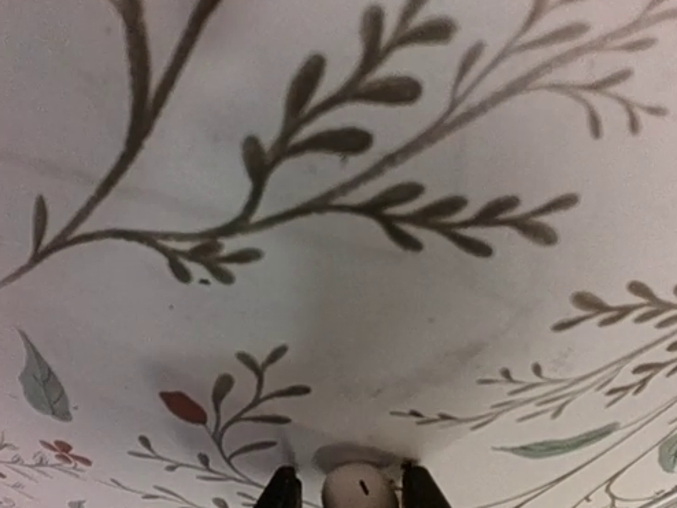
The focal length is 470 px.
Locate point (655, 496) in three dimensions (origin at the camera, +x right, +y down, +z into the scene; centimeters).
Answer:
(10.8, 8.4, 12.0)

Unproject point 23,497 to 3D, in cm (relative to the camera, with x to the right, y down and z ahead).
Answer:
(-12.7, 9.8, 14.1)

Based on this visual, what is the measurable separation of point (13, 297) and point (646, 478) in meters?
0.163

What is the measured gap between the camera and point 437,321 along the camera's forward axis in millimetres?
64

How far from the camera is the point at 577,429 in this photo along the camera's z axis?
0.278 ft

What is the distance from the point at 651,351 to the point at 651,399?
0.75 inches

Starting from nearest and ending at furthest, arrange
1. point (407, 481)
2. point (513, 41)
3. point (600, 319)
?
point (513, 41)
point (600, 319)
point (407, 481)

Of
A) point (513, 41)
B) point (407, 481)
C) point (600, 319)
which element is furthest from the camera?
point (407, 481)

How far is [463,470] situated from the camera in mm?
95

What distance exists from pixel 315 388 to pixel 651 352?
60 mm

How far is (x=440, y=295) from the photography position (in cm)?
6.1

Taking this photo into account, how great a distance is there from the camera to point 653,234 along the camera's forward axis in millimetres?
53

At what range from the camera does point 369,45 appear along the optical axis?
0.041 meters

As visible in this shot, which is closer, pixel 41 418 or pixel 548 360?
pixel 548 360

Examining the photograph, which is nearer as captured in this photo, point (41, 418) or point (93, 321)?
point (93, 321)

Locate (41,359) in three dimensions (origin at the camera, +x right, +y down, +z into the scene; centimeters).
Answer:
(-5.7, 2.0, 7.6)

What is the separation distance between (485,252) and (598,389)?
0.144 ft

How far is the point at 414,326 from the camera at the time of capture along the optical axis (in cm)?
6.5

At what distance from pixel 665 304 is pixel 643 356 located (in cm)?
1.3

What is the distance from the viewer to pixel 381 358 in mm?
69

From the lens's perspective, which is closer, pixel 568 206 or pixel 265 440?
pixel 568 206

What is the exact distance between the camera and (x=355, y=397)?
0.250ft
